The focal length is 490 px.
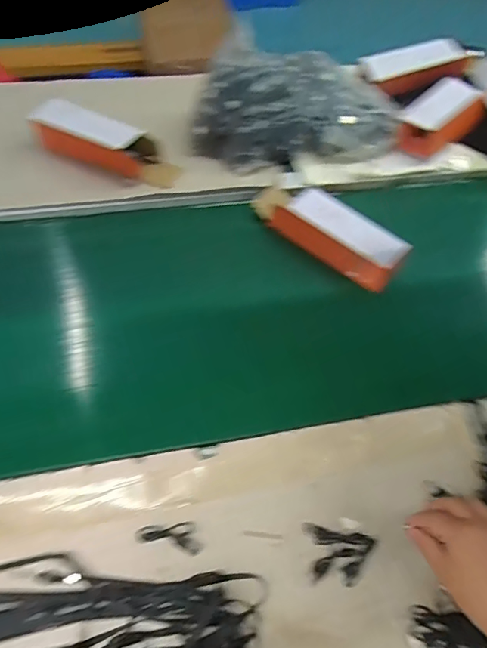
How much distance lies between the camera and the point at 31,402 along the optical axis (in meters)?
1.021

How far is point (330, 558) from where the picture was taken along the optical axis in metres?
0.516

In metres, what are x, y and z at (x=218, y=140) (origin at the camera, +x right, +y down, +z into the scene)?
(-0.041, -0.304, 0.802)

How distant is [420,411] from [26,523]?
47.4cm

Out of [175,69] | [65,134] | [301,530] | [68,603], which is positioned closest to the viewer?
[68,603]

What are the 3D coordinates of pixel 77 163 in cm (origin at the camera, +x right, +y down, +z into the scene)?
(-27.4, -26.5, 80.2)

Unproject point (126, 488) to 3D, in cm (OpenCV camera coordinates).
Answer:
(-12.8, 18.1, 53.3)

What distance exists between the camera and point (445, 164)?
0.847 metres

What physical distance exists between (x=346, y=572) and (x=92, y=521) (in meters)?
0.276

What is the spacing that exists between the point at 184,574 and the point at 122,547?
0.231 feet

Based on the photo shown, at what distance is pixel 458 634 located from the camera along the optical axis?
19.08 inches

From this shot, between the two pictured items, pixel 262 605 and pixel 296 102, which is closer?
pixel 262 605

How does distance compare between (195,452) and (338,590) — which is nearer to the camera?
(338,590)

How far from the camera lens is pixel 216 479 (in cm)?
54.9

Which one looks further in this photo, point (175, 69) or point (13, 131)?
point (175, 69)

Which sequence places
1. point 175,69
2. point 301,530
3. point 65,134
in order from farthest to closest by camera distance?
1. point 175,69
2. point 65,134
3. point 301,530

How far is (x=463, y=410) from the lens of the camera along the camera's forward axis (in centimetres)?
60.9

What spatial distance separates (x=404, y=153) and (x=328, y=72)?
0.197m

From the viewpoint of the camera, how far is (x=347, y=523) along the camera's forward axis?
54.1 centimetres

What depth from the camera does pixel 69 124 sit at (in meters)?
0.755

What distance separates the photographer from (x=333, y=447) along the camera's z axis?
1.893ft

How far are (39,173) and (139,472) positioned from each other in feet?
1.746

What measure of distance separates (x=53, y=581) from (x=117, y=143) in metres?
0.604
